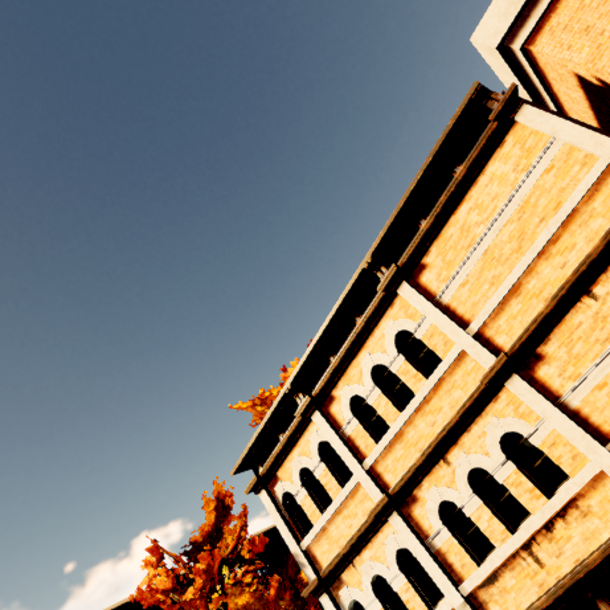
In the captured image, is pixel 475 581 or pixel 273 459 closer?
pixel 475 581

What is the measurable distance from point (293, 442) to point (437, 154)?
25.6 ft

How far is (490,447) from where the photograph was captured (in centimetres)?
788

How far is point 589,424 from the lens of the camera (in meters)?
6.83

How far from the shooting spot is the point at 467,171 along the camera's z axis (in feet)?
26.7

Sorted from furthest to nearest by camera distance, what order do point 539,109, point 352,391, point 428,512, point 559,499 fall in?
point 352,391 > point 428,512 > point 539,109 > point 559,499

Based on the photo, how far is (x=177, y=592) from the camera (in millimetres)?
11745

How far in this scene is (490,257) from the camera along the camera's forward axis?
26.0ft

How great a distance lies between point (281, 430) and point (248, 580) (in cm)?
594

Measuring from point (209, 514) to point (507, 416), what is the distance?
10054 millimetres

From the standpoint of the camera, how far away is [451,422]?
26.9 ft

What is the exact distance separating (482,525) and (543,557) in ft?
3.38

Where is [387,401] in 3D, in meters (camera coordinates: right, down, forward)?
(1.84, 2.09, 9.40)

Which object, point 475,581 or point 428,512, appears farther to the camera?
point 428,512

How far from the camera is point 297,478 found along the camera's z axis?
11.1 metres

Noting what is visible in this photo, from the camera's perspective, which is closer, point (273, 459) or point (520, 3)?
point (520, 3)

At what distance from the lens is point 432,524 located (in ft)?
28.3

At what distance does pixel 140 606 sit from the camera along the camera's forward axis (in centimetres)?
2653

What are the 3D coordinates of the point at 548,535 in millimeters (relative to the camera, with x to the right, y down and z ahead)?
(4118, 3840, 7228)

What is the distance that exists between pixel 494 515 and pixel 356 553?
11.5 ft

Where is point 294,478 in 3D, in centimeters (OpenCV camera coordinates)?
(-23, 442, 1120)

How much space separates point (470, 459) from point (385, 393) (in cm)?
217

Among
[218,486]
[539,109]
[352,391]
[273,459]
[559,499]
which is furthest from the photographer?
[218,486]
